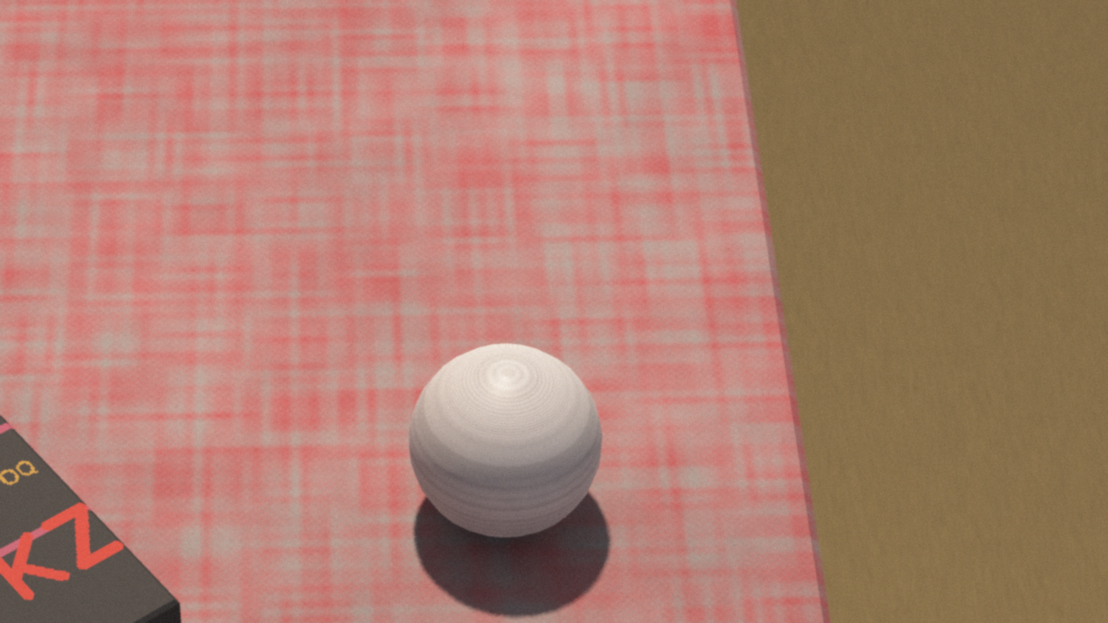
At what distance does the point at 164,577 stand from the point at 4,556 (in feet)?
0.35

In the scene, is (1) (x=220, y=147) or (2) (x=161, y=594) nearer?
(2) (x=161, y=594)

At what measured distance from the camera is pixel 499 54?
871 millimetres

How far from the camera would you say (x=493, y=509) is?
0.73 m

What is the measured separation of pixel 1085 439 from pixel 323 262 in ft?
2.92

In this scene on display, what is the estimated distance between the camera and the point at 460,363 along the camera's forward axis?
0.74 meters

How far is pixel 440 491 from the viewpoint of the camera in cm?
73.3

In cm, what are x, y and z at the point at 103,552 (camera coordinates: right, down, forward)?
(-8.6, 4.6, 63.9)

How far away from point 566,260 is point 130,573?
209 mm

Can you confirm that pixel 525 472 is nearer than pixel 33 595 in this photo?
No

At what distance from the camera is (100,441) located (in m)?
0.77

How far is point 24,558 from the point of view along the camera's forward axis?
2.090ft

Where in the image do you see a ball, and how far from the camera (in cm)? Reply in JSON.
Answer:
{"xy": [505, 440], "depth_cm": 72.3}

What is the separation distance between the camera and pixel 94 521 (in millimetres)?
644

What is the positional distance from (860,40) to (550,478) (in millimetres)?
1152

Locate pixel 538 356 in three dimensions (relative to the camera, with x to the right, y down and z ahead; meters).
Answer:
(-0.003, 0.010, 0.737)

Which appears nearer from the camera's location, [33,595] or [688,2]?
[33,595]

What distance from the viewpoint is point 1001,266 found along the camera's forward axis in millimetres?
1727
